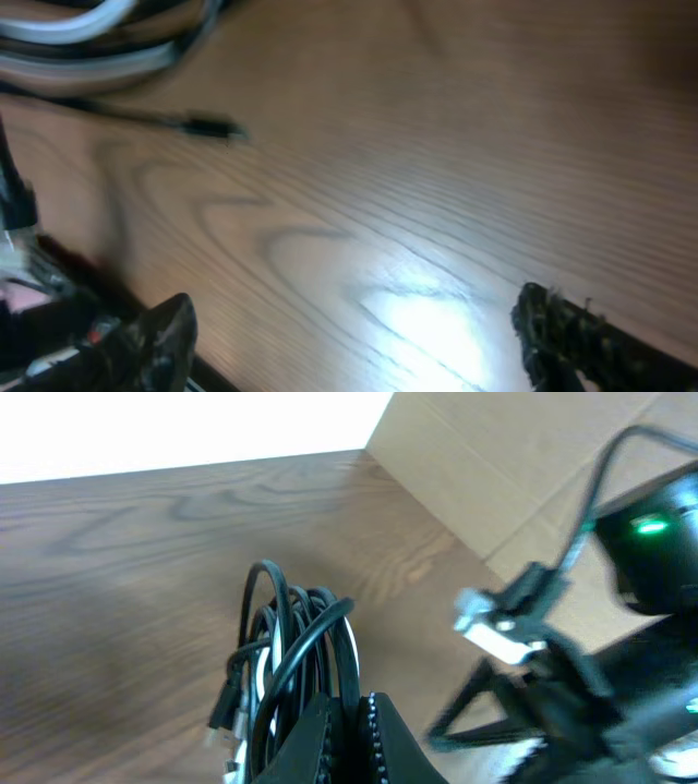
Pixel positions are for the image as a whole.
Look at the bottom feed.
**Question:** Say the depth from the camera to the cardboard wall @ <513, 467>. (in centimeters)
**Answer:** About 71.0 centimeters from the camera.

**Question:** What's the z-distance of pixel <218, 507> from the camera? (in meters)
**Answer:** Pixel <218, 507> sits about 0.509 meters away.

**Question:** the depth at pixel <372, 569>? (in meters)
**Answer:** About 0.598 meters.

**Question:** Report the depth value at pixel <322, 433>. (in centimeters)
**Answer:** Roughly 72.0 centimeters from the viewpoint.

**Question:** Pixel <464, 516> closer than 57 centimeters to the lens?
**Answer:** No.

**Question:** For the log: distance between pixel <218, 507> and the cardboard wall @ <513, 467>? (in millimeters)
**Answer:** About 570 millimeters apart.

